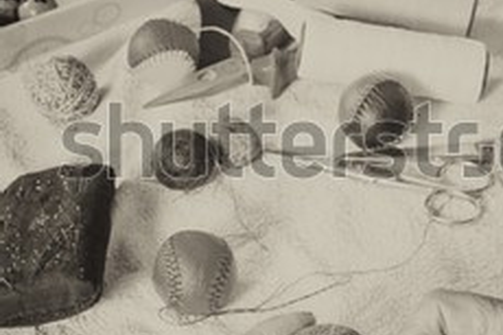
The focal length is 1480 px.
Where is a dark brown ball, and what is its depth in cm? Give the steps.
Pixel: (184, 160)
Opposite edges: (151, 163), (215, 156)
Span in pixels = √((215 - 151)² + (163 - 156)²) = 64 px
Physical span ≈ 3.7 cm
Distance from the camera = focal length × physical span / span in pixels = 1480 × 3.7 / 64 = 85.6 cm
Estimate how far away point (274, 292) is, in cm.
82.6
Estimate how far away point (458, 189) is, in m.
0.866
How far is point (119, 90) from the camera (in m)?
0.917
